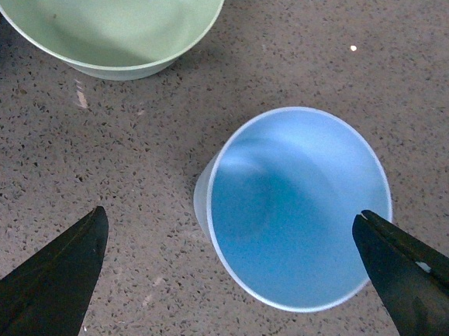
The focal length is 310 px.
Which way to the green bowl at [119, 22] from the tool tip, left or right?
Left

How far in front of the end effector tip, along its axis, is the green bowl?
About 13.8 centimetres

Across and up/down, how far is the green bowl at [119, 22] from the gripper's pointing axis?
6.1 centimetres to the left; 4.4 centimetres up

